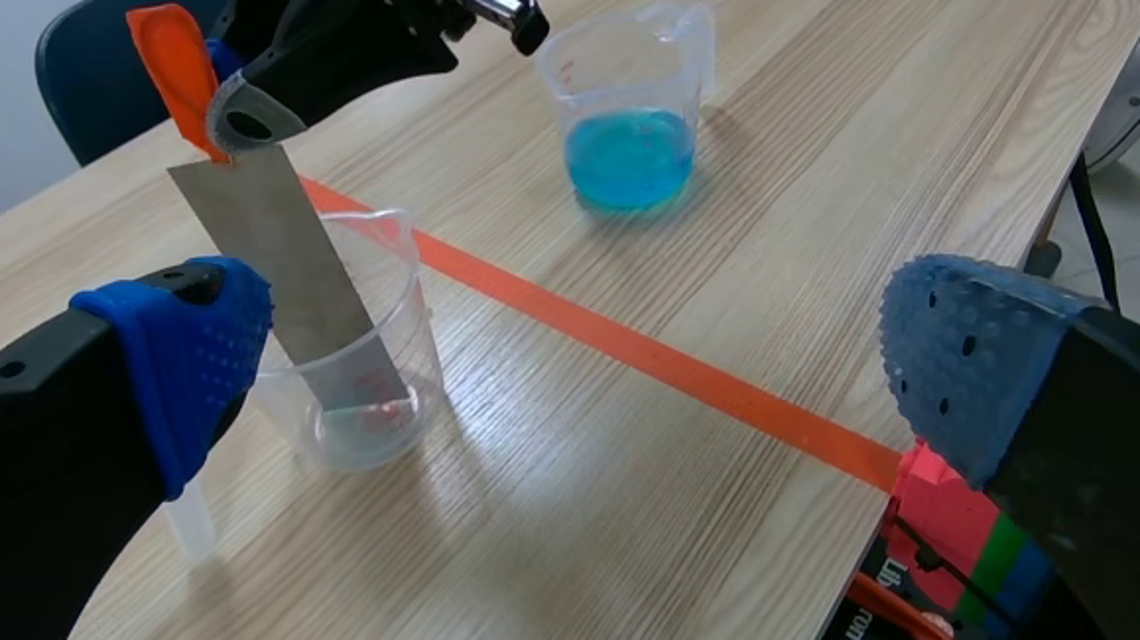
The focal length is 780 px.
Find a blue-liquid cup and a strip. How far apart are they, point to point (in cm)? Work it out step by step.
Blue-liquid cup: pixel (631, 56), depth ≈ 46.5 cm
Strip: pixel (861, 457), depth ≈ 31.1 cm
Offset across the image ≈ 21.4 cm
Depth offset = 46.5 − 31.1 = 15.4 cm
Total distance = √(offset across the image² + depth offset²) = √(21.4² + 15.4²) = 26.4 cm
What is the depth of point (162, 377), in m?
0.090
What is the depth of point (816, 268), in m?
0.393
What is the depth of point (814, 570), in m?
0.281
